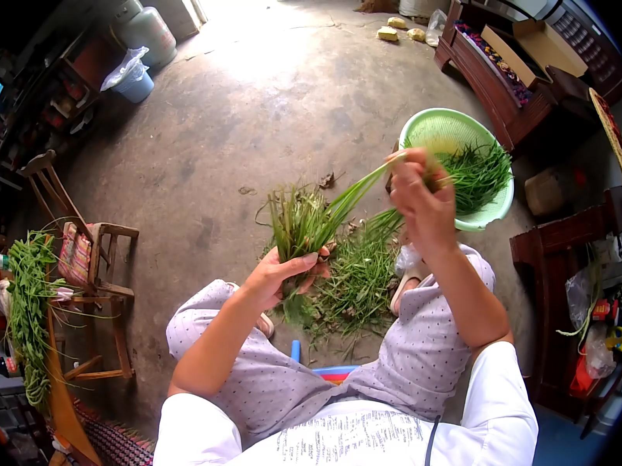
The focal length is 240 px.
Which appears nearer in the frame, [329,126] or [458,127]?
[458,127]

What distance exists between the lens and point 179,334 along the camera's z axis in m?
0.352

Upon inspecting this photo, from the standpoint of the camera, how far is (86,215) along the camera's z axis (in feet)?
3.427

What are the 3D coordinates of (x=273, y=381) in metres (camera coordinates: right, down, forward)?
(-0.072, 0.297, 0.406)

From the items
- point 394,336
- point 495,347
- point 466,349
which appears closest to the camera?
point 495,347

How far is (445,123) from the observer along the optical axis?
53.7 centimetres

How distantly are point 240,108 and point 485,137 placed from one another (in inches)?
40.79

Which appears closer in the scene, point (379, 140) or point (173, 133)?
point (379, 140)

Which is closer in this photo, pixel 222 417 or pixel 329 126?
pixel 222 417

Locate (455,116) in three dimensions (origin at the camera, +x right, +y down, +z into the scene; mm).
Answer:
(386, -307, 493)

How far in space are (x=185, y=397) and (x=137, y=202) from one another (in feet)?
3.654

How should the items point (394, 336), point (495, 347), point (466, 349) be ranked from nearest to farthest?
point (495, 347) → point (466, 349) → point (394, 336)

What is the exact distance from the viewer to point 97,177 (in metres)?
1.066

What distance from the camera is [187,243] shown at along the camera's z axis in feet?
2.983

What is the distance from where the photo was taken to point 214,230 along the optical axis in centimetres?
90.3

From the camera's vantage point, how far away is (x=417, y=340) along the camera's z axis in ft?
1.292

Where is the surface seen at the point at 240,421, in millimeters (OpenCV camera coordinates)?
(-138, 386, 360)

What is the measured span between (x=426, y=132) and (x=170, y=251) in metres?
1.060

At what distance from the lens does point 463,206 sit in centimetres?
53.1

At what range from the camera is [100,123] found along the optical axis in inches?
46.43

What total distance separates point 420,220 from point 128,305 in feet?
4.084

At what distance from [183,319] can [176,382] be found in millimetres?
122

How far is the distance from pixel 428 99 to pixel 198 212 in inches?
48.72
